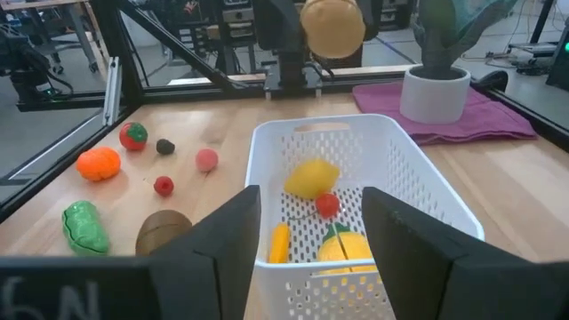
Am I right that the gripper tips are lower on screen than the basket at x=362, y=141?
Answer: yes
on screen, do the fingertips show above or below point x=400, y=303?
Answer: above
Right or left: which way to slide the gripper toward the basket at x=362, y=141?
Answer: right
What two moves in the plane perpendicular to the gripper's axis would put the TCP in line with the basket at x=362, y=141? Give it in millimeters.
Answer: 80 right, then 44 down
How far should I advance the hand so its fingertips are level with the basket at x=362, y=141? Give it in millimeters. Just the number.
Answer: 223
